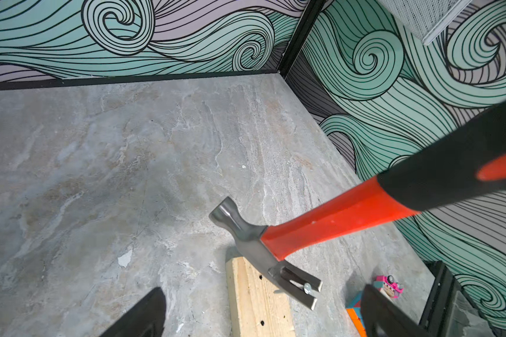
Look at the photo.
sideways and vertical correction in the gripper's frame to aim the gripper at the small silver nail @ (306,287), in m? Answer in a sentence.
The alignment correction needed for the small silver nail @ (306,287) in the gripper's frame is 0.036 metres to the right and 0.059 metres down.

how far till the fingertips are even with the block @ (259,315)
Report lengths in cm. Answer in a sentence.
To be level with the block @ (259,315), the gripper must still advance 9.9 centimetres.

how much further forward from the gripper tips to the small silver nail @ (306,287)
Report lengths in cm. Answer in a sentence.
Along the tool axis, the small silver nail @ (306,287) sits beyond the tool tip by 4.6 centimetres.

